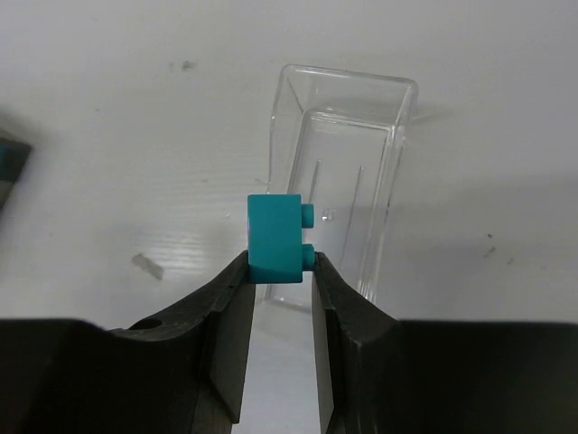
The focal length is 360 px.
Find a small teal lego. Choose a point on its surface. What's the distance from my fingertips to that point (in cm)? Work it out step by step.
Where the fingertips would meet: at (283, 260), depth ≈ 14.9 cm
Small teal lego: at (274, 231), depth ≈ 13.0 cm
Ahead = object depth - fingertip depth = 13.0 - 14.9 = -1.9 cm
Right of the fingertips ≈ -0.3 cm
Down from the fingertips ≈ -1.3 cm
Total distance = sqrt(ahead^2 + right^2 + down^2) = sqrt((-1.9)^2 + (-0.3)^2 + (-1.3)^2) = 2.3 cm
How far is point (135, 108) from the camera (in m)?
0.301
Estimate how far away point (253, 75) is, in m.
0.285
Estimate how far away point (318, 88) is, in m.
0.275
